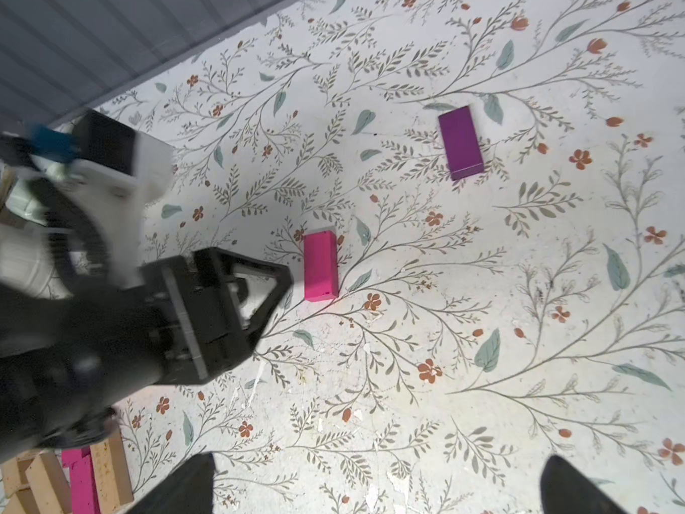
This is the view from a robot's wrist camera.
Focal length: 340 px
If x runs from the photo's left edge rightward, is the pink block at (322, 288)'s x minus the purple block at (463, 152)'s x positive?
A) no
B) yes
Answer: A
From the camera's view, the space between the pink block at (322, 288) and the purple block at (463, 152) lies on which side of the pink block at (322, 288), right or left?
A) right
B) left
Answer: A
